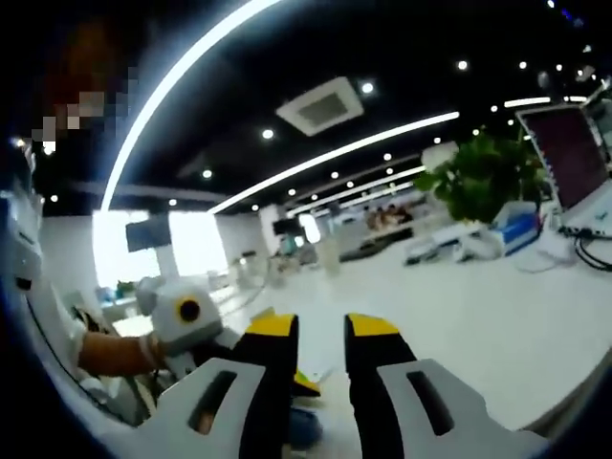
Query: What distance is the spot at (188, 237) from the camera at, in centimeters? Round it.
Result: 444 cm
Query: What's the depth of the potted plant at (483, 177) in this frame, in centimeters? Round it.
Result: 32 cm
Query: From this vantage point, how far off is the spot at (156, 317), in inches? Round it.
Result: 5 in
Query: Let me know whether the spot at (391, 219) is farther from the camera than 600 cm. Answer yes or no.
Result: No
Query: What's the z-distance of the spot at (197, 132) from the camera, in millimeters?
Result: 2523 mm
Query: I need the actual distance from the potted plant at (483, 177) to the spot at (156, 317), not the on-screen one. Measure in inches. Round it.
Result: 23 in
